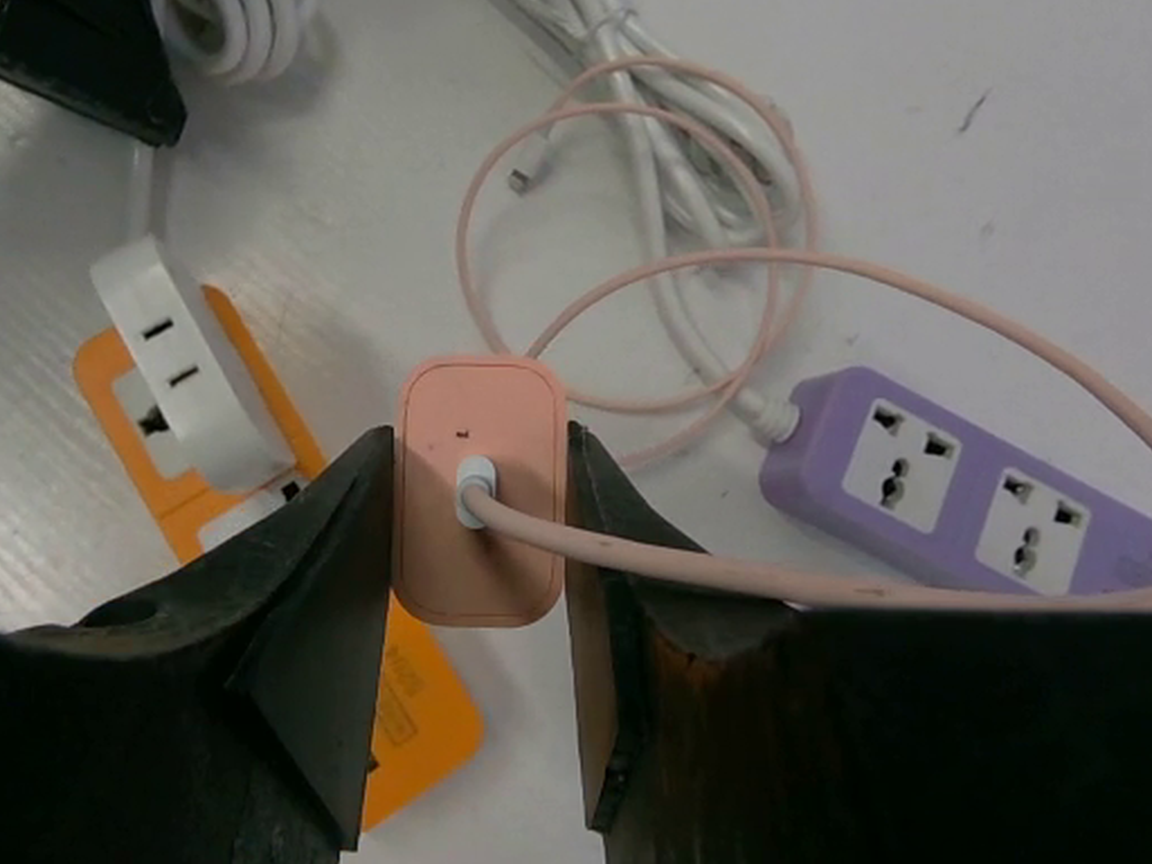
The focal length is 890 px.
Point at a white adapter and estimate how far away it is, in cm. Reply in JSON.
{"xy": [185, 356], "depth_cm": 20.7}
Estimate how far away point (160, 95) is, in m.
0.273
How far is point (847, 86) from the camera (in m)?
0.343
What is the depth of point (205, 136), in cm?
30.1
